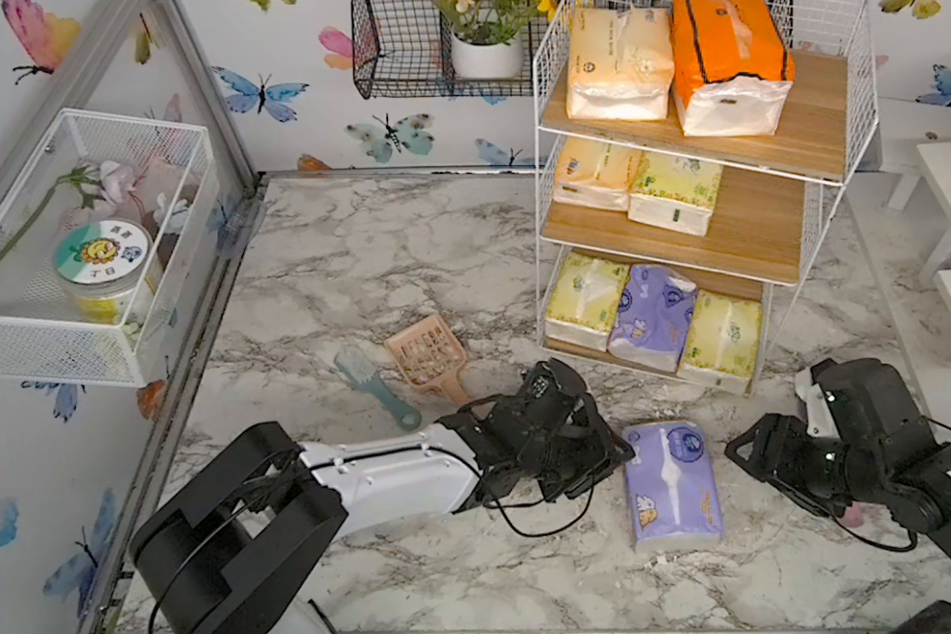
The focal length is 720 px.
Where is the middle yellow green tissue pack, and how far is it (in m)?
(666, 191), 0.798 m
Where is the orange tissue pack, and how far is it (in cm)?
(731, 68), 65.3 cm
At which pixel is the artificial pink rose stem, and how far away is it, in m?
(106, 183), 0.766 m
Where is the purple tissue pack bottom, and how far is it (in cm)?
(653, 322), 98.3 cm
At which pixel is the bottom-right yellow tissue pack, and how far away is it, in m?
(724, 334), 0.966 m
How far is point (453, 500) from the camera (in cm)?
61.6
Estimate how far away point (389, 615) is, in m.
0.81
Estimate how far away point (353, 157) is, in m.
1.25
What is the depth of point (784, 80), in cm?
65.3
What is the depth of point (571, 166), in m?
0.84
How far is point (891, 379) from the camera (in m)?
0.61
